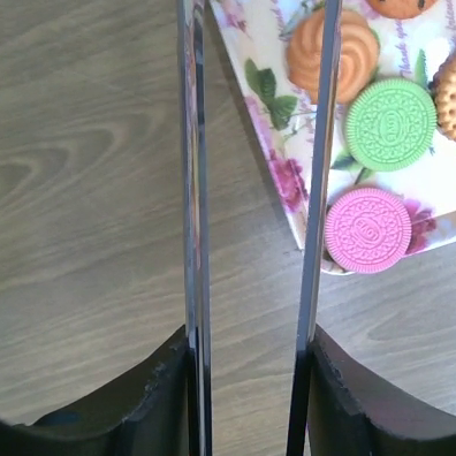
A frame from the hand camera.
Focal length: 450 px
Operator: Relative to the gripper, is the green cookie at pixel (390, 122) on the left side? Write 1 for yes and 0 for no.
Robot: 0
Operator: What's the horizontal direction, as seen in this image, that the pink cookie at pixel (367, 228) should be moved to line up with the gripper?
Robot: left
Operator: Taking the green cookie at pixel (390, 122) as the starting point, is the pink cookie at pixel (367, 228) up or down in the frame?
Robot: down
